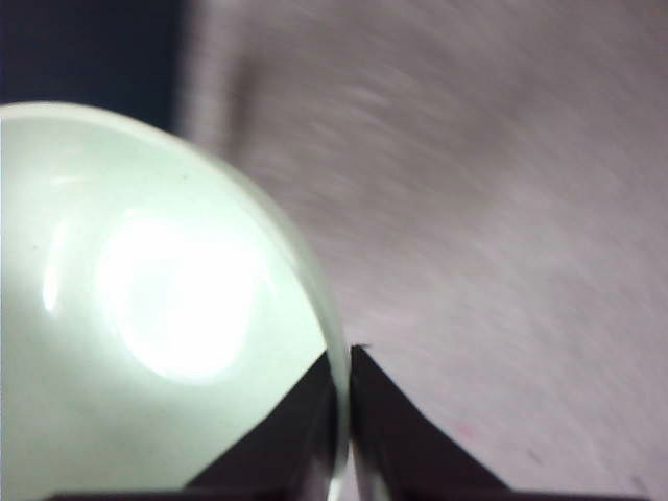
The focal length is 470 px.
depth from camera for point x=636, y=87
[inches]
I'd say 8.2 in.
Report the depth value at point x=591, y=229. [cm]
The camera is 22.3 cm from point x=591, y=229.
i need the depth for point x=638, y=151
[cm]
I'd estimate 21.4 cm.
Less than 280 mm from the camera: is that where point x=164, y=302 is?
Yes
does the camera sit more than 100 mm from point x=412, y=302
Yes
